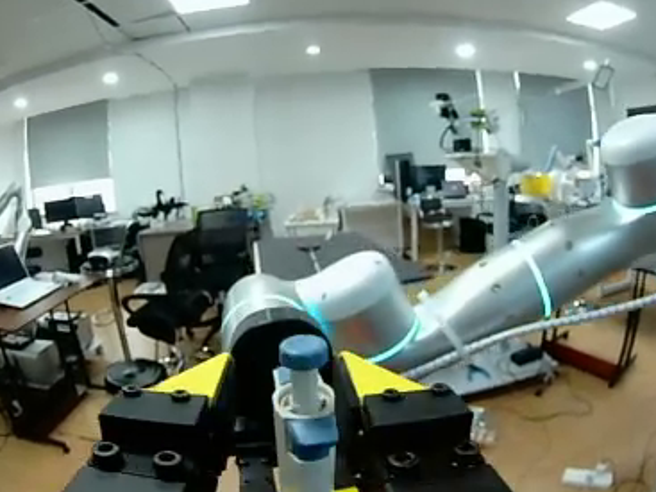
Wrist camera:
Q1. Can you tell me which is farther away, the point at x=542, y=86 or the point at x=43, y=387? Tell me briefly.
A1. The point at x=542, y=86, I'd say.

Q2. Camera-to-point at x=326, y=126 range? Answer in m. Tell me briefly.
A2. It's roughly 4.79 m from the lens.

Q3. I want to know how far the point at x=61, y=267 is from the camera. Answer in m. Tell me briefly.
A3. The point at x=61, y=267 sits about 4.22 m away.

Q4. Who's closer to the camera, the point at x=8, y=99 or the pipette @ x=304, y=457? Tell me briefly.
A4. The pipette @ x=304, y=457, by the look of it.

